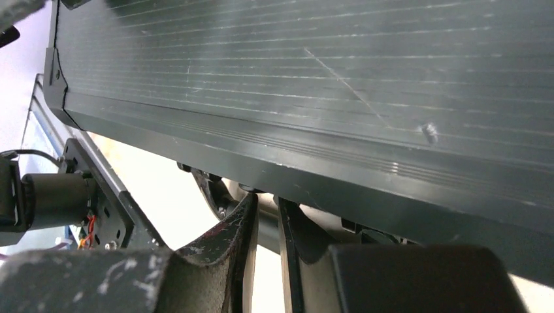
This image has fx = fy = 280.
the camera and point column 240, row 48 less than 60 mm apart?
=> No
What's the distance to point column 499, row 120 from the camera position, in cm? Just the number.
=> 5
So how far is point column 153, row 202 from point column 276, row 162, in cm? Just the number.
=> 25
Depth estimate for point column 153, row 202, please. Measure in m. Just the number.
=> 0.28
